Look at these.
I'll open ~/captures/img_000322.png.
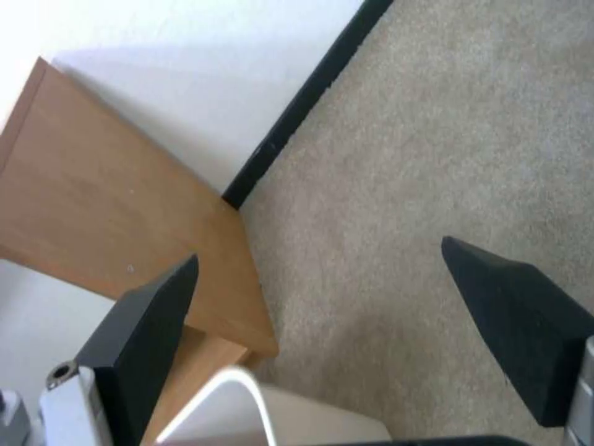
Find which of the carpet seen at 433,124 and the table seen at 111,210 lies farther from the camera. carpet
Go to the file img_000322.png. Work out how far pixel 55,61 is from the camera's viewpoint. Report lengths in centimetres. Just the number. 48.7
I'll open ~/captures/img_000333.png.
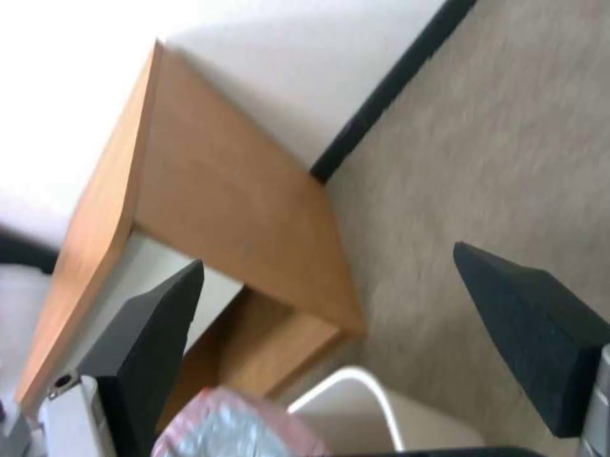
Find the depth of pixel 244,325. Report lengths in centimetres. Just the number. 72.6
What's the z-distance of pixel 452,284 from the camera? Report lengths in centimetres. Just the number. 49.2
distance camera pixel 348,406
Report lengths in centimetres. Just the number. 31.8
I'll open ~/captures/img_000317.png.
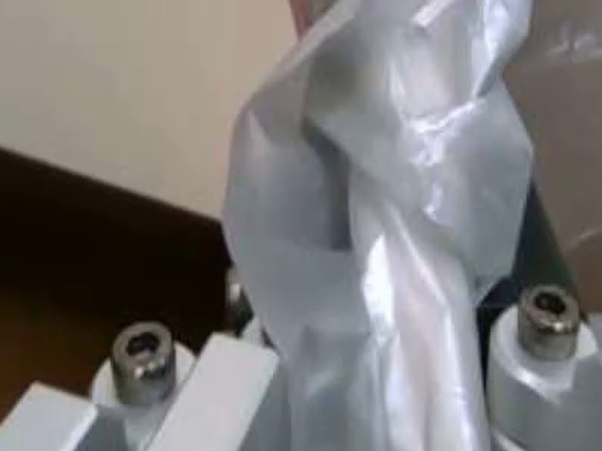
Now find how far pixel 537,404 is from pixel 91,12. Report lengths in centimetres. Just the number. 24.4
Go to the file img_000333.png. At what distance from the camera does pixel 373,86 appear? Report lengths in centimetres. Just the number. 66.5
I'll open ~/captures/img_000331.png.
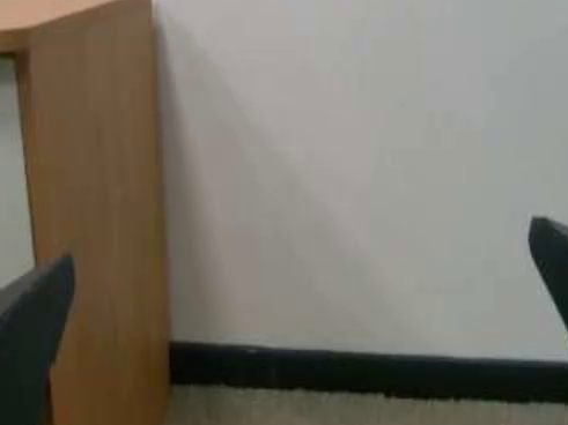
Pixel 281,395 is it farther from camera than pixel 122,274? Yes
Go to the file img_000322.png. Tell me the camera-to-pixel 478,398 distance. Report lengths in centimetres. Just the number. 36.0
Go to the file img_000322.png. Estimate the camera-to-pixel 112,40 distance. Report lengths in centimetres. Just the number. 50.4
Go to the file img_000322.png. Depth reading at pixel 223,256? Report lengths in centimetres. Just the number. 58.1
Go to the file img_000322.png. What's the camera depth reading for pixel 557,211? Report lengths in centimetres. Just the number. 36.8
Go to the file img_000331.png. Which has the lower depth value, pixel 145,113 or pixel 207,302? pixel 145,113
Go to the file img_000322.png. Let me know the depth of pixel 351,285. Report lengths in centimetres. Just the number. 50.8
